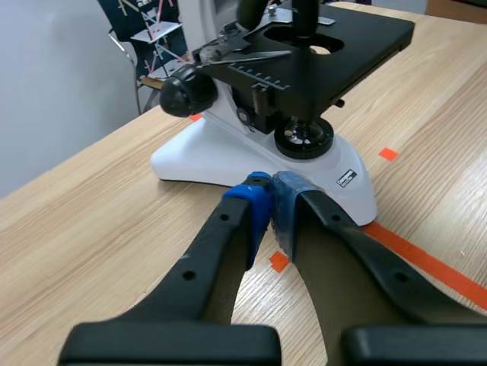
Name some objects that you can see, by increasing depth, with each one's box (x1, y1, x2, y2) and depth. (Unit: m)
- white microscope: [151, 0, 414, 225]; 0.222 m
- orange tape: [364, 222, 487, 310]; 0.286 m
- orange tape: [269, 251, 290, 273]; 0.325 m
- orange tape: [379, 148, 399, 162]; 0.401 m
- black chair: [98, 0, 187, 114]; 1.104 m

